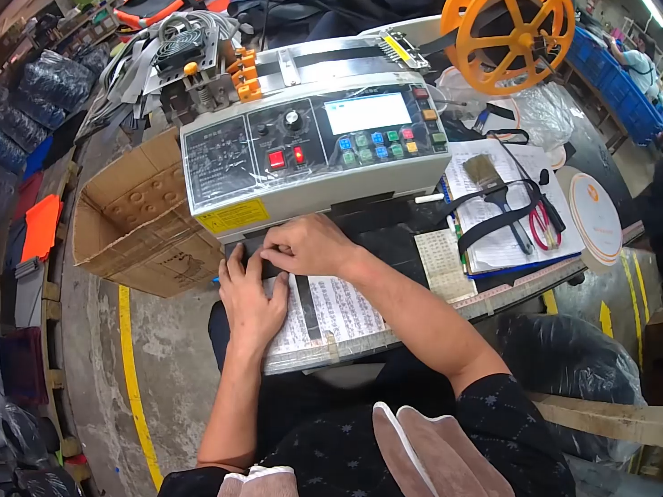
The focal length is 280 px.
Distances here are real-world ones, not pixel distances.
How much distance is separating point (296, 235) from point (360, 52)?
356mm

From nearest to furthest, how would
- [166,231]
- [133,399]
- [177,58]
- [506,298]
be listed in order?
[177,58] → [506,298] → [166,231] → [133,399]

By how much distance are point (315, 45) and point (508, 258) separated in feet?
1.735

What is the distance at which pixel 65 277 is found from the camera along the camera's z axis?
1.240m

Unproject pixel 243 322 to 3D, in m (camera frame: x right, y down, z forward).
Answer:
(-0.127, 0.107, 0.375)

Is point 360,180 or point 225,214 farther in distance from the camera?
point 360,180

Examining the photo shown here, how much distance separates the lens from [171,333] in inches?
43.31

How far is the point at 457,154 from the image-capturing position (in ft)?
1.664

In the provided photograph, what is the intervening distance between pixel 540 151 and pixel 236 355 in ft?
2.595

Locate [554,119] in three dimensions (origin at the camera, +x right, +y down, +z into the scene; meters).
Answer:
(0.698, -0.407, 0.577)

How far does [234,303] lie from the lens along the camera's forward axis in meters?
0.394

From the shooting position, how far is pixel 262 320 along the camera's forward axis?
14.88 inches

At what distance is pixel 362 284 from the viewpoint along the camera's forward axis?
1.277 feet

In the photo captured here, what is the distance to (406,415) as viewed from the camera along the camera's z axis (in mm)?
281

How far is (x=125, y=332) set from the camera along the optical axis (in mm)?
1094

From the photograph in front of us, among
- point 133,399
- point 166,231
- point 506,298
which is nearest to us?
point 506,298

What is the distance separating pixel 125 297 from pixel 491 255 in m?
1.583

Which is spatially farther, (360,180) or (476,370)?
(360,180)

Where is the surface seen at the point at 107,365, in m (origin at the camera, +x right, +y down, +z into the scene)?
(-1.227, 0.639, 1.037)

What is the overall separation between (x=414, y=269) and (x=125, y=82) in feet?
2.658

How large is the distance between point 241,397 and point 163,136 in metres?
0.634

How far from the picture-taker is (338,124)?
14.56 inches

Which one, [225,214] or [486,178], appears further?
[486,178]
